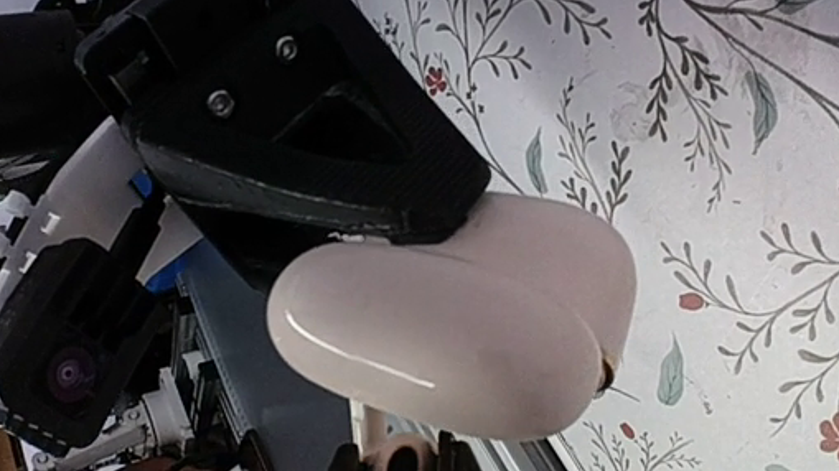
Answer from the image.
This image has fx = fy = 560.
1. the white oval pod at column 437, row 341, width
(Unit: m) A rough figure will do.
0.02 metres
